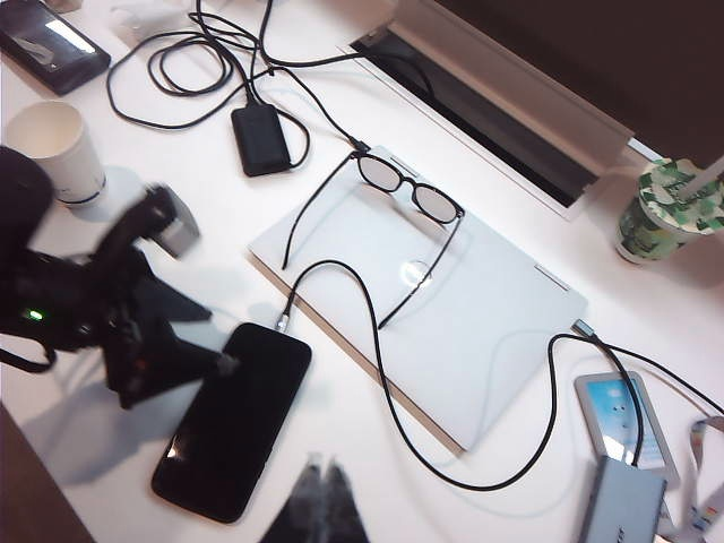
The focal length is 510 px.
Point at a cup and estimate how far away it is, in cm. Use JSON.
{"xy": [49, 130], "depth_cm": 51.9}
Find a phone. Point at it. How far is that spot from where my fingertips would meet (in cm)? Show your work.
Where the fingertips would meet: pixel (320, 470), depth ≈ 9.6 cm
Phone: pixel (209, 468), depth ≈ 43.0 cm
Forward = object depth − fingertip depth = 43.0 − 9.6 = 33.4 cm
Right of the fingertips ≈ -12.3 cm
Down from the fingertips ≈ 12.9 cm
Total distance = √(forward² + right² + down²) = √(33.4² + (-12.3)² + 12.9²) = 37.9 cm
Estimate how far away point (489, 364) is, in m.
0.491
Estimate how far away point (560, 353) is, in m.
0.515
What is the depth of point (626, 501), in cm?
42.9
